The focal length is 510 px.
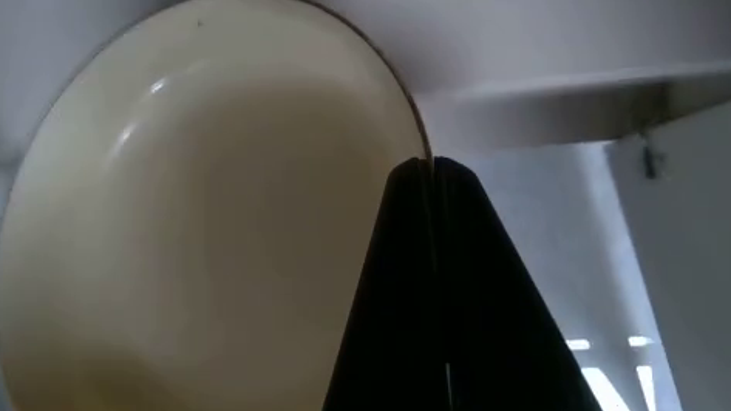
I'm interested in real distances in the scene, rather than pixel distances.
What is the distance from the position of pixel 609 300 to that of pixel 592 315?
28mm

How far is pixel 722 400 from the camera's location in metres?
0.39

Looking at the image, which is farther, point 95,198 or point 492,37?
point 492,37

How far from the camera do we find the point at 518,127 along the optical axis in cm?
51.9

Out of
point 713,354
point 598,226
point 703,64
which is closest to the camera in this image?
point 703,64

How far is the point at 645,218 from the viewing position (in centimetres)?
45.3

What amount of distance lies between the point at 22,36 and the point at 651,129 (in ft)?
1.39

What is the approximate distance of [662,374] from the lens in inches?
23.56

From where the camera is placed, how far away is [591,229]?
2.033 feet

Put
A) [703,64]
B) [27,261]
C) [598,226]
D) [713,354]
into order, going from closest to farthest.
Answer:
[27,261] → [703,64] → [713,354] → [598,226]

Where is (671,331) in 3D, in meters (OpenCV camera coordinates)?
(0.291, 0.120, 0.468)

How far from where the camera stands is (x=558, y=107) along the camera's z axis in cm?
50.7

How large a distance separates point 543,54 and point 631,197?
1.016 ft

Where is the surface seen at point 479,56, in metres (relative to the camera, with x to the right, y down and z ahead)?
(0.053, -0.069, 0.230)

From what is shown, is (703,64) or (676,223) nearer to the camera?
(703,64)

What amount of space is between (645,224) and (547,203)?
177mm

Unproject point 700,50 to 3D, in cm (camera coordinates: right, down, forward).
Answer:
(15.0, -7.0, 21.5)

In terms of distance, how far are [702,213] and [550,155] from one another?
0.30 m

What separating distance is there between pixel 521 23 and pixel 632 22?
0.05m

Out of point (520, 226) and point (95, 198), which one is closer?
point (95, 198)

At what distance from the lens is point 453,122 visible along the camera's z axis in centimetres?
53.1

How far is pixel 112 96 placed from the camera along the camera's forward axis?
0.18 meters

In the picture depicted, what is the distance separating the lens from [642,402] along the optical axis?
0.60 meters
